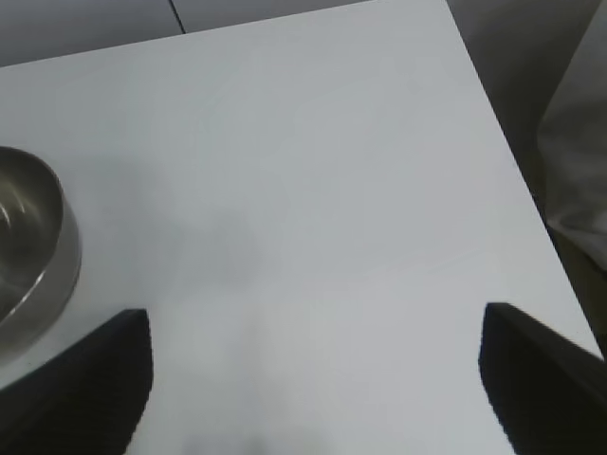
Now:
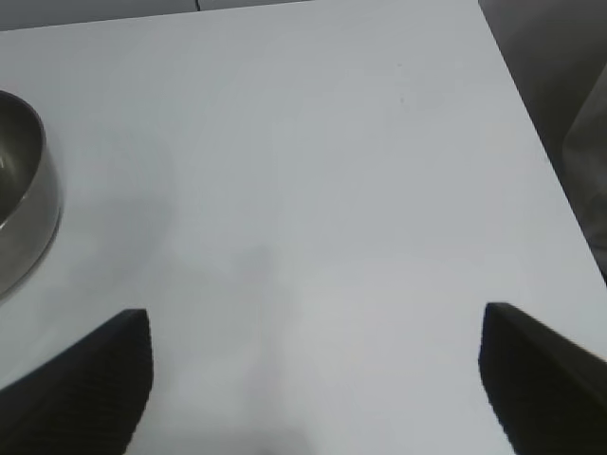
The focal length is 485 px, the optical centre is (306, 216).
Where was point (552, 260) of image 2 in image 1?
[523, 242]
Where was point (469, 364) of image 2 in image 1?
[448, 342]
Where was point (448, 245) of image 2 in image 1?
[425, 232]
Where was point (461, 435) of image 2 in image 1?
[442, 408]
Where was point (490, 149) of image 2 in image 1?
[463, 140]
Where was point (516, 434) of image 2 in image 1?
on the gripper
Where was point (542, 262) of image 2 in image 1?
[513, 244]
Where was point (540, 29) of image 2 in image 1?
[509, 22]
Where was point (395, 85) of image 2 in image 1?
[371, 82]
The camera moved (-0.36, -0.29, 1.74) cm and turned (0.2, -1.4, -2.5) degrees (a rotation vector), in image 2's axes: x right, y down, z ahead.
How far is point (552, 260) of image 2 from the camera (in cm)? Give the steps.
Same point in image 1: (523, 242)
Lens distortion: small
Without the rotation = (523, 242) rotated by (-0.2, 1.4, 2.5) degrees = (536, 254)
Disparity in x = 536 − 552 = -16 px
Pixels from centre = 536 − 306 = 230 px
Depth = (focal length × move right − pixels from centre × move ahead) ÷ disparity = (485 × (-0.36) − 230 × 1.74) ÷ (-16) = (-174.6 − 400.2) ÷ (-16) = -574.8 ÷ (-16) = 35.9 cm
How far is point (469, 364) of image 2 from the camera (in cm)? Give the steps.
Same point in image 1: (448, 342)
Lens distortion: small
Without the rotation = (448, 342) rotated by (-0.2, 1.4, 2.5) degrees = (455, 351)
Disparity in x = 455 − 469 = -14 px
Pixels from centre = 455 − 306 = 149 px
Depth = (focal length × move right − pixels from centre × move ahead) ÷ disparity = (485 × (-0.36) − 149 × 1.74) ÷ (-14) = (-174.6 − 259.26) ÷ (-14) = -433.86 ÷ (-14) = 31.0 cm
